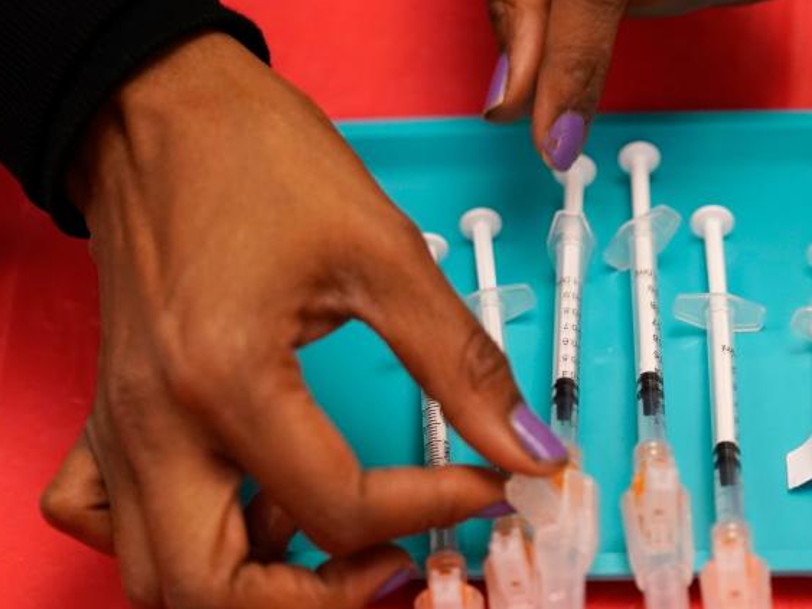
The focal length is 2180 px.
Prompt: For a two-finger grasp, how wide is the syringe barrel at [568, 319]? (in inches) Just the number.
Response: 0.3

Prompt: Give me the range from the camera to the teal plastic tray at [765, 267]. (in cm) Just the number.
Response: 63.9

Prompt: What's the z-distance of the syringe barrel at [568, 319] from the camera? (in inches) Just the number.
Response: 24.0

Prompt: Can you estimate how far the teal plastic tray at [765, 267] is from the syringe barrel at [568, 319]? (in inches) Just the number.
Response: 2.6

